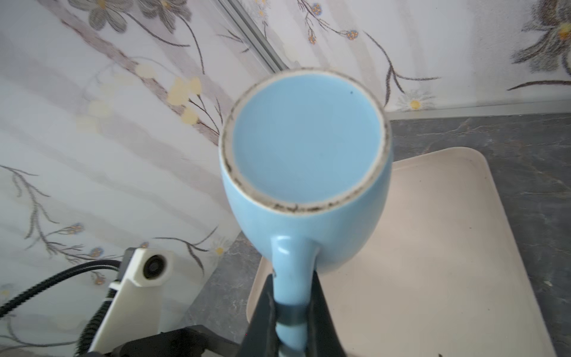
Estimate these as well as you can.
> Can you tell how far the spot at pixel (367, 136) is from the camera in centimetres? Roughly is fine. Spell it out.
Six centimetres
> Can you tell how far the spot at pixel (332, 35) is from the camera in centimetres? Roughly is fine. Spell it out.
Forty-two centimetres
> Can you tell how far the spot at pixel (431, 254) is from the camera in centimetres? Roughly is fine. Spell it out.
Twenty-five centimetres
